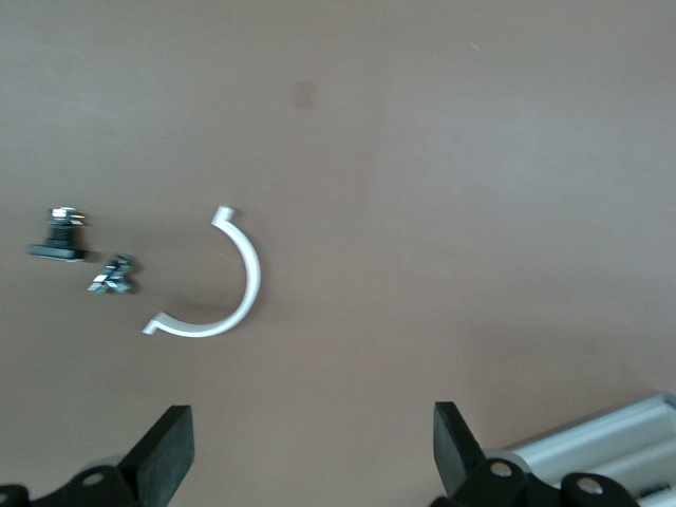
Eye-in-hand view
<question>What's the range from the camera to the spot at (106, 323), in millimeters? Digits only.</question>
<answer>538</answer>
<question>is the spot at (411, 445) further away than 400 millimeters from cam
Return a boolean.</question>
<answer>true</answer>
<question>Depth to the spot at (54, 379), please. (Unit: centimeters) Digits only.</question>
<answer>55.0</answer>
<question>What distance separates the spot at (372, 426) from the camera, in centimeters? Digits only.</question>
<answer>58.2</answer>
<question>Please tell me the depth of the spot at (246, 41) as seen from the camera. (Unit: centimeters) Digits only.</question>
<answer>47.9</answer>
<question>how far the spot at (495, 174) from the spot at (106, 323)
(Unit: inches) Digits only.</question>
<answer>21.4</answer>
